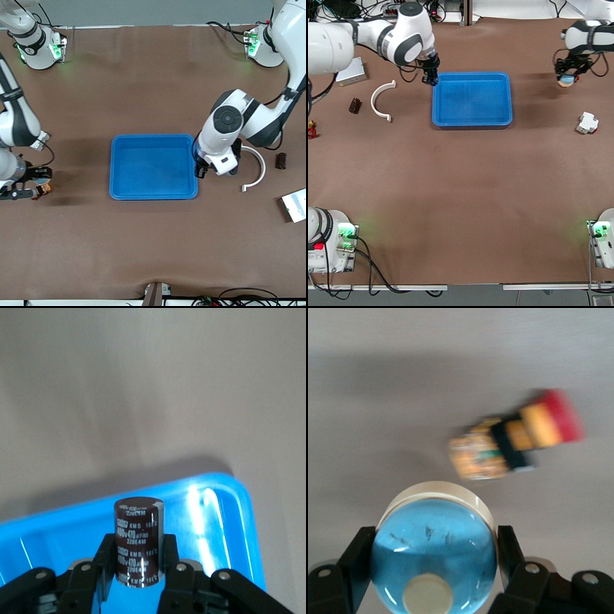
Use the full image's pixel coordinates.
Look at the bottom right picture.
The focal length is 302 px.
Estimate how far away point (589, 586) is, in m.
0.099
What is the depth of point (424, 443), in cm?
22.7
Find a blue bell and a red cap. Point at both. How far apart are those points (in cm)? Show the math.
Blue bell: at (434, 548), depth ~ 12.4 cm
Red cap: at (564, 416), depth ~ 18.4 cm
Offset in the image plane ~ 9.5 cm
Depth offset = 18.4 - 12.4 = 6.0 cm
Total distance = sqrt(offset in the image plane**2 + depth offset**2) = sqrt(9.5**2 + 6.0**2) = 11.2 cm
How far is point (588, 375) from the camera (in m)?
0.207
